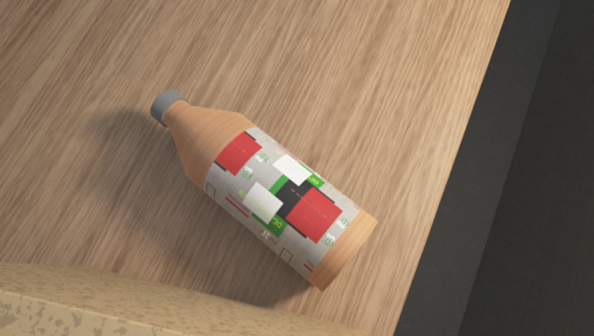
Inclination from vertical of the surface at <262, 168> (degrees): 81°
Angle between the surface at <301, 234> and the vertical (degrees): 68°
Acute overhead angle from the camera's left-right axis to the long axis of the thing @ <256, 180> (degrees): 40°
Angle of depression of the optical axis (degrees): 74°
